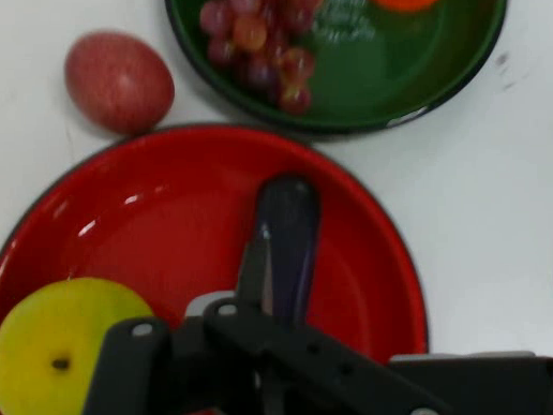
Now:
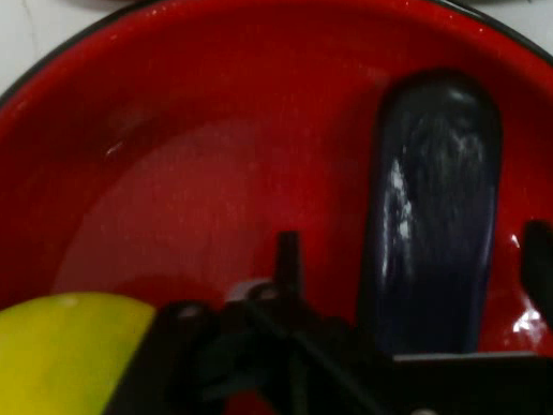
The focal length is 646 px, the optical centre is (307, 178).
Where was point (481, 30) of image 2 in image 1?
[307, 154]
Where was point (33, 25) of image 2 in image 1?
[72, 146]
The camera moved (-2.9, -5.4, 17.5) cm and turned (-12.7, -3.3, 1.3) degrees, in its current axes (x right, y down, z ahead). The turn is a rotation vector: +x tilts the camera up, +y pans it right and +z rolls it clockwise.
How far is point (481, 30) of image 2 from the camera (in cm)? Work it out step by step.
Same point in image 1: (307, 154)
Lens distortion: small
With the camera's turn undone = (307, 154) rotated by (12.7, 3.3, -1.3) degrees = (343, 6)
Disparity in x = 343 − 481 = -138 px
Pixels from centre = 343 − 307 = 36 px
Depth = (focal length × move right − pixels from centre × move ahead) ÷ disparity = (646 × (-2.9) − 36 × 17.5) ÷ (-138) = (-1873.4 − 630) ÷ (-138) = -2503.4 ÷ (-138) = 18.1 cm
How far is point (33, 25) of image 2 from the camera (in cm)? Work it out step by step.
Same point in image 1: (72, 146)
Lens distortion: small
With the camera's turn undone = (72, 146) rotated by (12.7, 3.3, -1.3) degrees = (104, 6)
Disparity in x = 104 − 33 = 71 px
Pixels from centre = 104 − 307 = -203 px
Depth = (focal length × move right − pixels from centre × move ahead) ÷ disparity = (646 × (-2.9) − (-203) × 17.5) ÷ 71 = (-1873.4 − (-3552.5)) ÷ 71 = 1679.1 ÷ 71 = 23.6 cm
